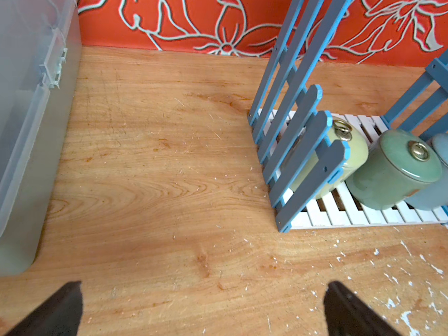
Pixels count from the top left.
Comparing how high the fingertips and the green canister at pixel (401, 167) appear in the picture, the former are lower.
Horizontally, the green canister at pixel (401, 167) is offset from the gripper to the right.
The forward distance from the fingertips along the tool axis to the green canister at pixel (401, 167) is 20.9 centimetres.
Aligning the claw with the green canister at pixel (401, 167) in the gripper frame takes 25.6 centimetres right and 6.8 centimetres down.
